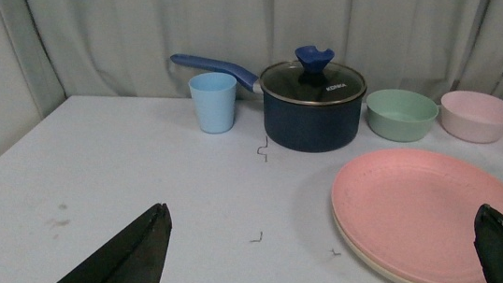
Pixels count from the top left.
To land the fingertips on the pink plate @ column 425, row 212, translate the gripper 16.9 centimeters to the right, 24.8 centimeters down and 26.6 centimeters forward.
